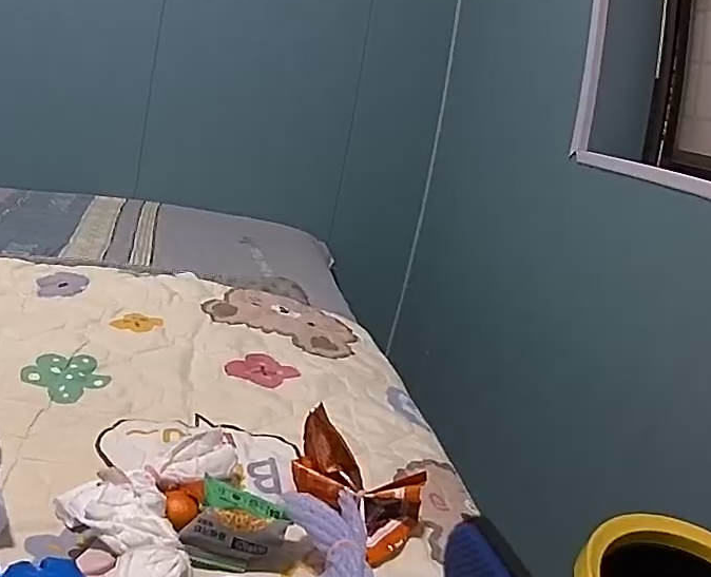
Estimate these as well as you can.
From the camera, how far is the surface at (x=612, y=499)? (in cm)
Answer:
90.9
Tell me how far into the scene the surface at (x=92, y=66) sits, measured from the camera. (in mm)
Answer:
1709
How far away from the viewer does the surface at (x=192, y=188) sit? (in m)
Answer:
1.871
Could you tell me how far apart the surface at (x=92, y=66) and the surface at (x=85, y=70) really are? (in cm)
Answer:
2.1
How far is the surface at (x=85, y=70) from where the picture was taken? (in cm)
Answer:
170.7
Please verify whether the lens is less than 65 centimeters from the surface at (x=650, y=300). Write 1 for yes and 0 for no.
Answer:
0
